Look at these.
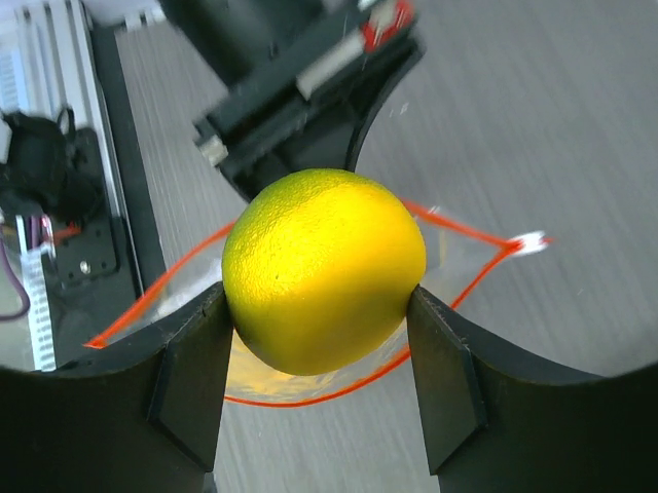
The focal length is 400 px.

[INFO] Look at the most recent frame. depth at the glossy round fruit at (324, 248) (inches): 5
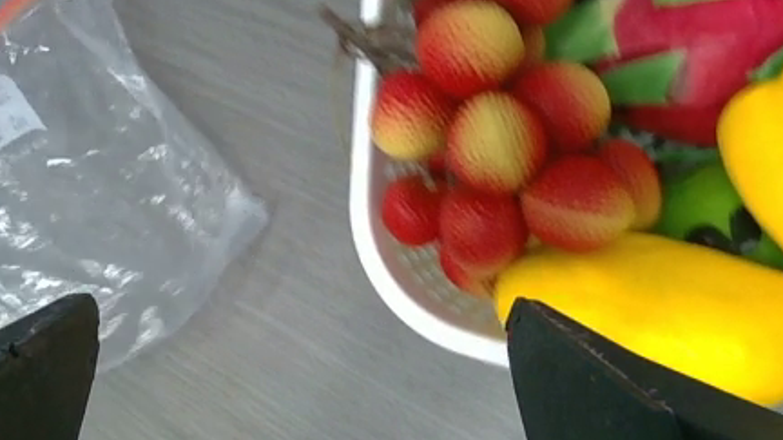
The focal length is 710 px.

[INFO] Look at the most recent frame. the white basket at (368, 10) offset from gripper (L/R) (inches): right by 1
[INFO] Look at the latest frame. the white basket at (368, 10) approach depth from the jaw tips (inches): 9
